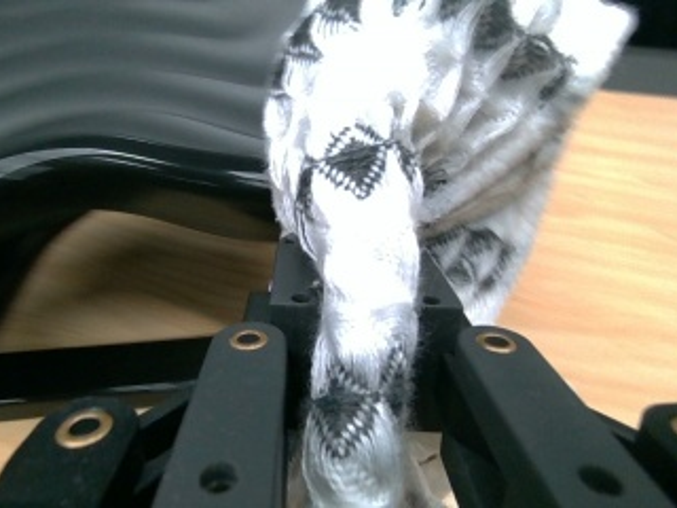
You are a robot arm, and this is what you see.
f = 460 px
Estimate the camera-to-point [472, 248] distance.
~112 millimeters

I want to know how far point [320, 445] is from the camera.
~67 millimeters

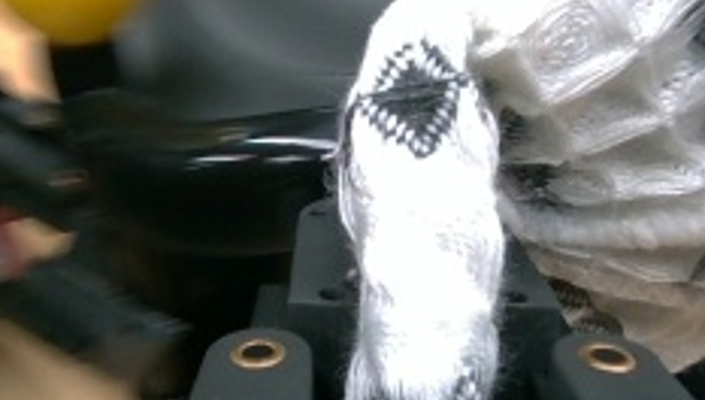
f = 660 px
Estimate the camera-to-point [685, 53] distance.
~86 millimeters

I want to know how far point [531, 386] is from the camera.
~79 millimeters

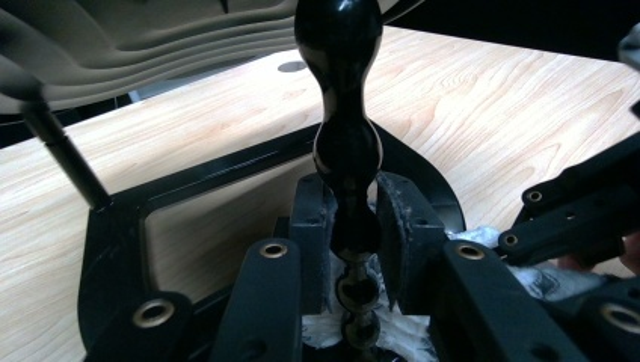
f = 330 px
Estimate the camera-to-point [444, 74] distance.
~438 millimeters

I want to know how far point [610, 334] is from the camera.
~53 millimeters

